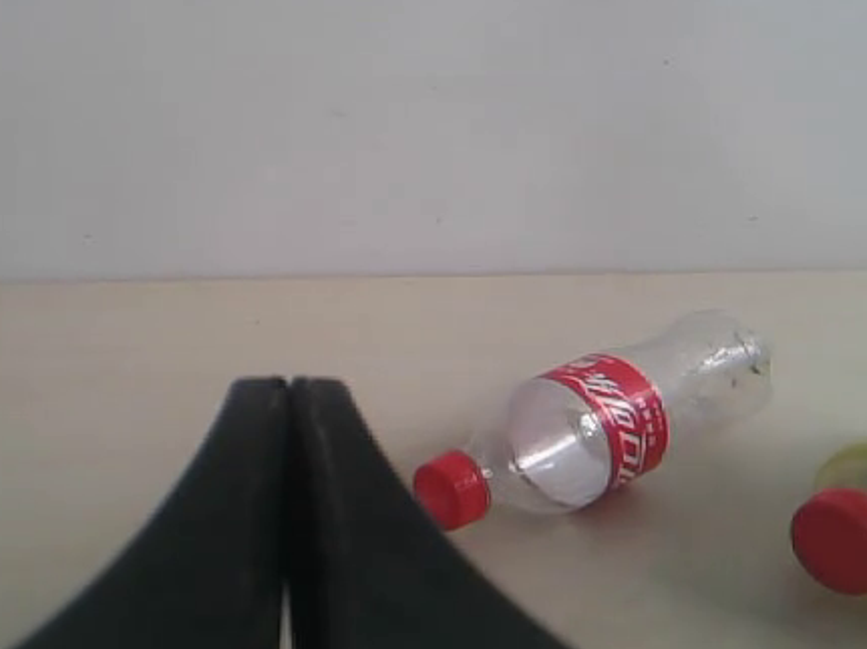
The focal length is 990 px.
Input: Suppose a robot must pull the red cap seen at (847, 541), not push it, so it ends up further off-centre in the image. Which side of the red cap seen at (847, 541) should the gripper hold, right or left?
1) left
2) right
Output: 2)
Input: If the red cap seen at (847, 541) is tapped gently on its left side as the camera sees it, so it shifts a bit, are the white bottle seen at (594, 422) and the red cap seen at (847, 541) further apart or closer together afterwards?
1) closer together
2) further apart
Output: 2)
